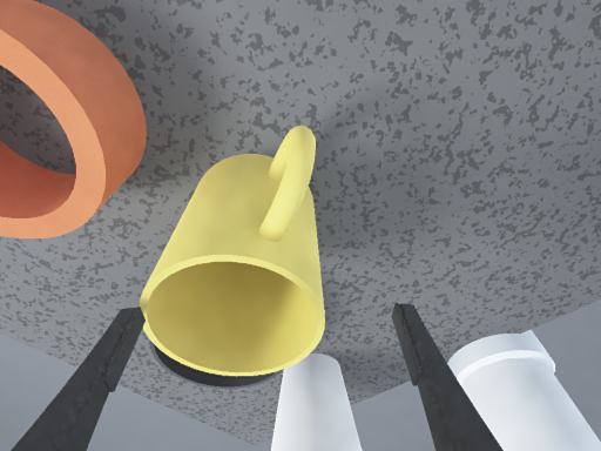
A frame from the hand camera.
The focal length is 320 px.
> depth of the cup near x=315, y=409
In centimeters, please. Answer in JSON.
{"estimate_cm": 25.3}
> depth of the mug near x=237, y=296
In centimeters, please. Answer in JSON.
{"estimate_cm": 19.5}
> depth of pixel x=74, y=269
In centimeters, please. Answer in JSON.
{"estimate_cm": 23.8}
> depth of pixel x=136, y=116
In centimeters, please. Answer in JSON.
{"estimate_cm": 16.7}
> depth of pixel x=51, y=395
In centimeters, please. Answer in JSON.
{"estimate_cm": 156.2}
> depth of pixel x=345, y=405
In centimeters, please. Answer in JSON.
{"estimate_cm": 26.8}
